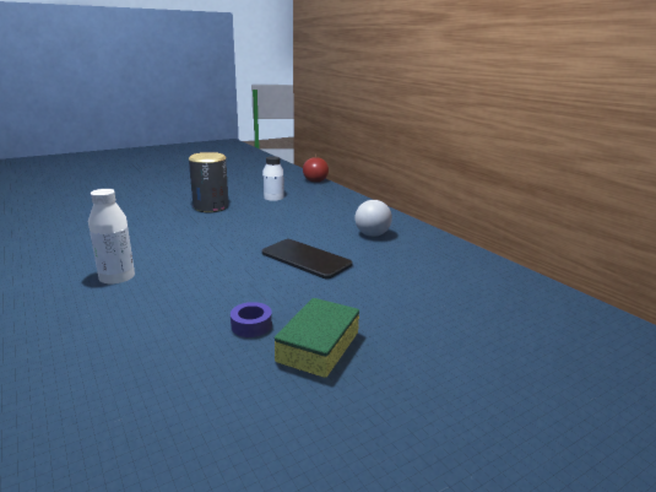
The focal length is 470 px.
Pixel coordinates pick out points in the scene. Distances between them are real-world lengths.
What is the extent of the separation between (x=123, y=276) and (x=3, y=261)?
221 mm

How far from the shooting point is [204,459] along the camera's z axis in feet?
1.294

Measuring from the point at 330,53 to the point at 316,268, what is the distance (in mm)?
1045

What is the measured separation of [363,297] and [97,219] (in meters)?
0.381

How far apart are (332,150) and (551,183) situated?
818mm

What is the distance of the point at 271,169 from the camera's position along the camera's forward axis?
101.9 centimetres

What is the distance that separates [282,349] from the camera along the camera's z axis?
1.652ft

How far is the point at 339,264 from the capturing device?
732 millimetres

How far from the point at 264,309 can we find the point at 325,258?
0.195 metres

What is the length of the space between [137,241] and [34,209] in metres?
0.311

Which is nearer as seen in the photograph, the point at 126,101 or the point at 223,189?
the point at 223,189

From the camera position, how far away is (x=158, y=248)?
2.591 ft

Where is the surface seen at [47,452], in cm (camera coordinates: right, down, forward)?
(-24.0, 17.6, 39.6)

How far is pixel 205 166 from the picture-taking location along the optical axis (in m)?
0.917

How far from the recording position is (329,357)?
0.489 metres

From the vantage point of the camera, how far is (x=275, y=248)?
78.2cm

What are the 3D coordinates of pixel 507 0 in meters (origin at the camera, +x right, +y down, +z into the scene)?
(0.366, -0.501, 0.970)

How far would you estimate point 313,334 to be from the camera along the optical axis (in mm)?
510

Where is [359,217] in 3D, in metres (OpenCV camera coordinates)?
(0.056, -0.050, 0.835)
